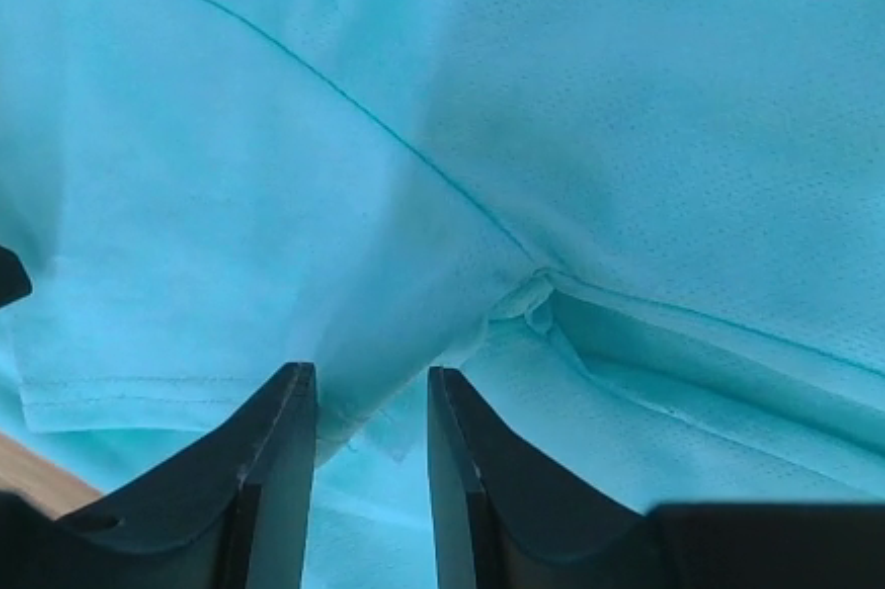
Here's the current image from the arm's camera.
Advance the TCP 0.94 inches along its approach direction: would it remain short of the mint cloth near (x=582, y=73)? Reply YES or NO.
YES.

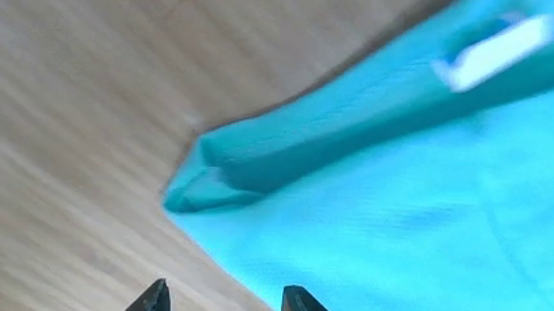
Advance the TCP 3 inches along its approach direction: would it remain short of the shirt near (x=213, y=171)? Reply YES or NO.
NO.

